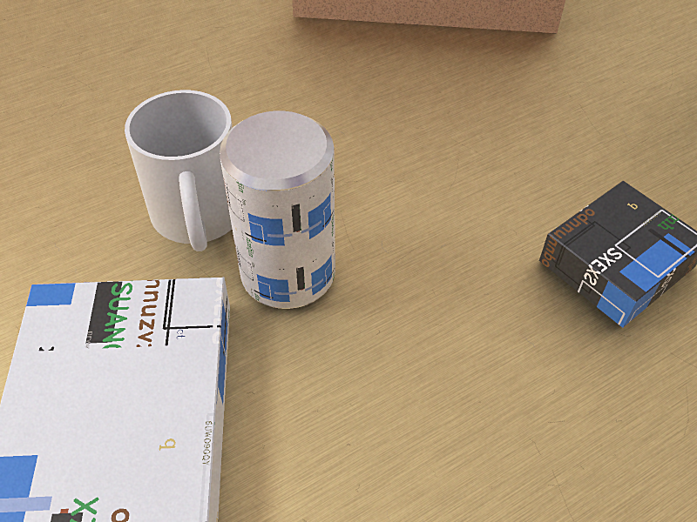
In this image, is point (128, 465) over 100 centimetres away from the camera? Nope.
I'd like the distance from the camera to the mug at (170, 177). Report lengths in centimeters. About 49.1 centimetres.
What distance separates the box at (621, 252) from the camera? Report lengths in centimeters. About 50.2 centimetres.
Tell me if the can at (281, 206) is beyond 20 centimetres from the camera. Yep.
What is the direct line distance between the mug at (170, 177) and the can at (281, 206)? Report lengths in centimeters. About 10.5 centimetres.
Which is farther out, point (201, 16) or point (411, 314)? Point (201, 16).
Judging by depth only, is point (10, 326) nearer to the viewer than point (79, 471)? Nope.
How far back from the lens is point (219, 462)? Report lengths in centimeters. About 43.4 centimetres.
